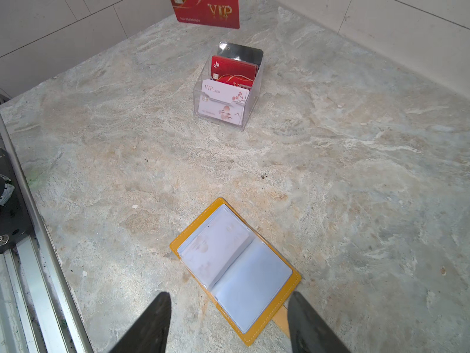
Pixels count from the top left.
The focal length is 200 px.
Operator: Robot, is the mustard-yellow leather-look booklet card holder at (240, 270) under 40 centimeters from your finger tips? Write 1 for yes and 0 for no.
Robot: 1
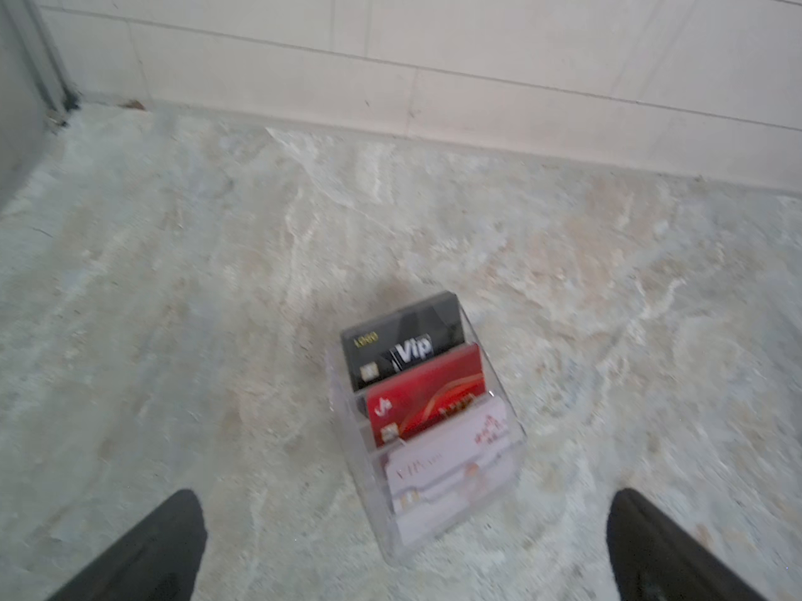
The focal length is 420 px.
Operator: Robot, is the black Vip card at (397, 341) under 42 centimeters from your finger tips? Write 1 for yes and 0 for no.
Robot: 1
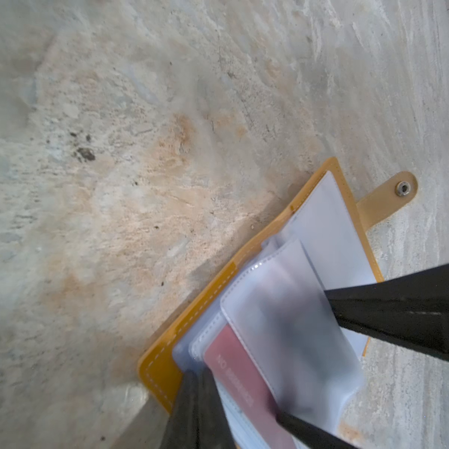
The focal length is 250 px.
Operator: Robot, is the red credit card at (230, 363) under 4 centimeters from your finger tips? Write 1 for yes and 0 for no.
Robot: 1
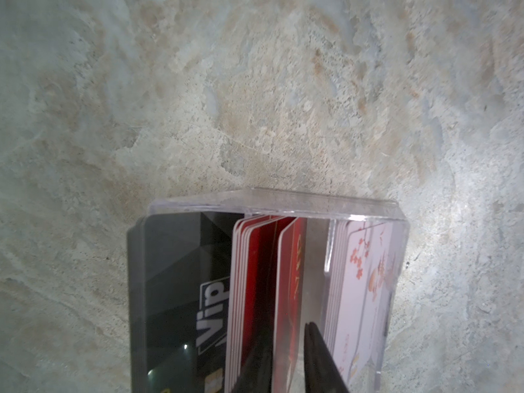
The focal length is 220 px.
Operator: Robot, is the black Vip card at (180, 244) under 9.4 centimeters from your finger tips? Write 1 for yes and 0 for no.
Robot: 1
